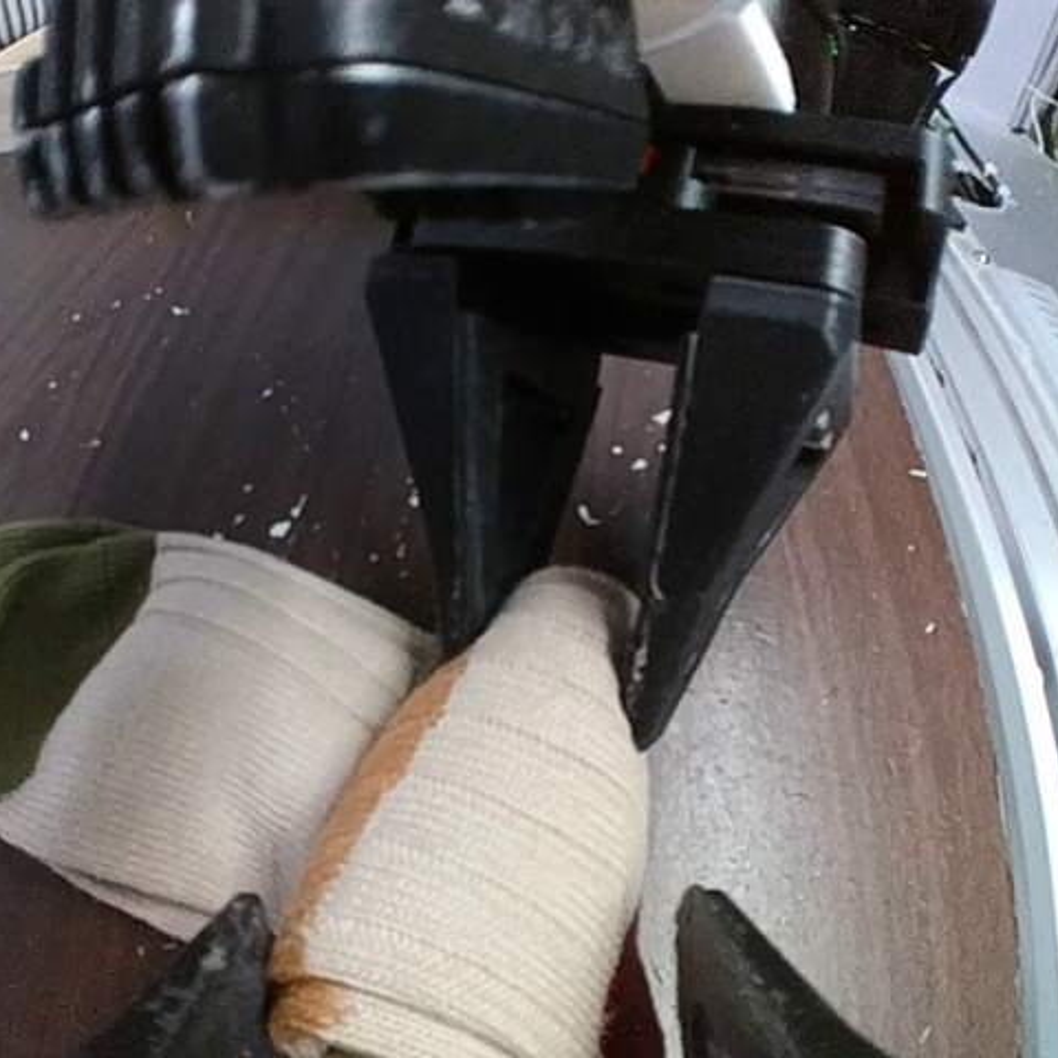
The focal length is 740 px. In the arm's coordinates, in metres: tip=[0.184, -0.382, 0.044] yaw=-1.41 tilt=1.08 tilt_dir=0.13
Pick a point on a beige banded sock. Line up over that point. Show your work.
Beige banded sock: at (461, 913)
Spot straight below the gripper: (476, 928)
Offset right in the picture ≈ -0.002 m
Offset up in the picture ≈ 0.000 m
Picture right, in the arm's axes = (cos(yaw), sin(yaw)) = (cos(-1.41), sin(-1.41)) = (0.160, -0.987)
Picture up, in the arm's axes = (-sin(yaw), cos(yaw)) = (0.987, 0.160)
Move = offset right × picture right + offset up × picture up = -0.002 × (0.160, -0.987) + 0.000 × (0.987, 0.160) = (0.000, 0.002) m
Goal = tip + move = (0.184, -0.382) + (0.000, 0.002) = (0.184, -0.380) m
Length of the move = √(0.000² + 0.002²) = 0.002 m
Lined up before moving (within 0.02 m)? 0.002 < 0.02, so yes
